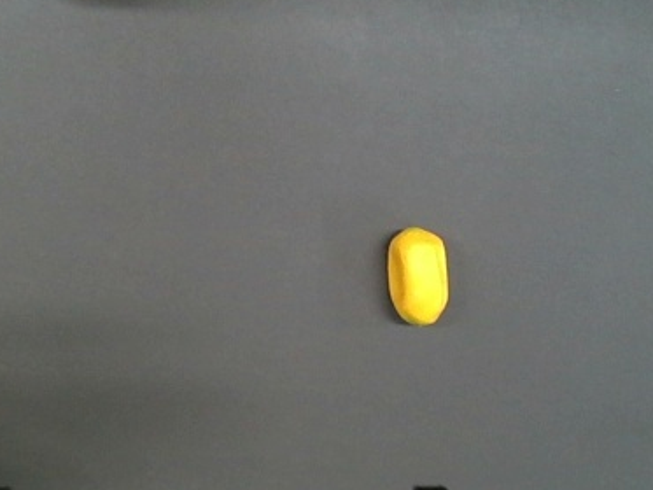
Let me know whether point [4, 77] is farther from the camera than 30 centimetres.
Yep.
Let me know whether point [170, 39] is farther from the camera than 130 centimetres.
Nope.
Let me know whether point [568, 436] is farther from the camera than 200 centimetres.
Nope.
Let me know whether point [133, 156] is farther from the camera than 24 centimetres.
Yep.
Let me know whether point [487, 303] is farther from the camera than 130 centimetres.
Nope.
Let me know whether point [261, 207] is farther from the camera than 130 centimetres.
Nope.
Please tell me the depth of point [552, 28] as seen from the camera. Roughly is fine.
About 58 centimetres.
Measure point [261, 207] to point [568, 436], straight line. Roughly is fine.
About 35 centimetres.
